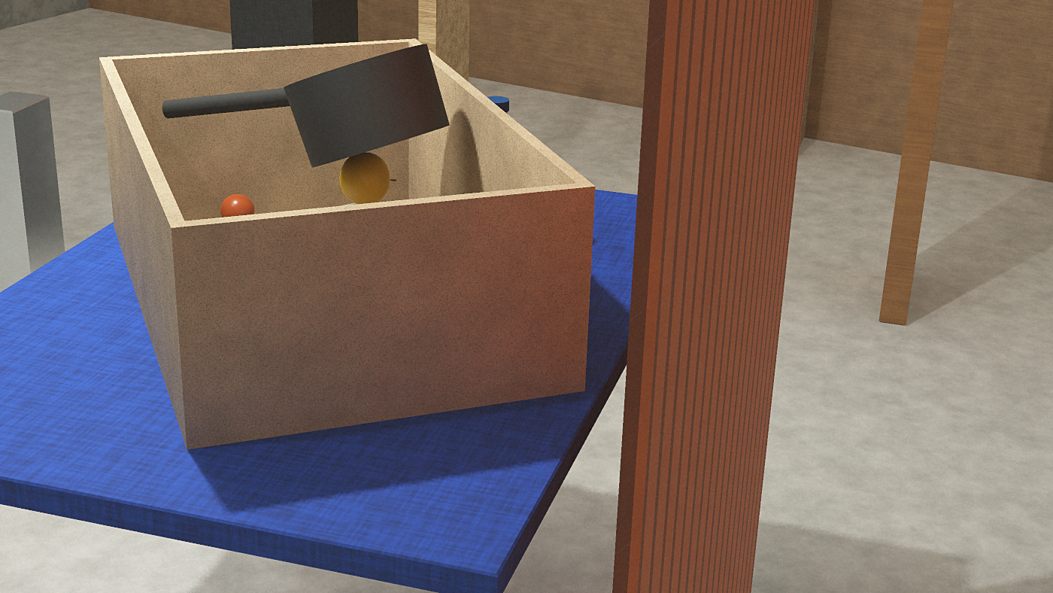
Operator: Tell which is farther away: the ball located at (237, 206) or the spot at pixel (380, 417).
A. the ball located at (237, 206)
B. the spot at pixel (380, 417)
Robot: A
Operator: In terms of distance from the camera, does the spot at pixel (255, 498) exceed the spot at pixel (185, 120)?
A. No
B. Yes
Robot: A
Operator: Tell me how far into the scene the pot located at (346, 104) sits, measured from the camera.
A. 2.82 metres
B. 1.61 metres
C. 4.96 metres
Robot: B
Operator: Find out if the spot at pixel (758, 204) is farther than 2 metres from the camera
A. No
B. Yes
Robot: A
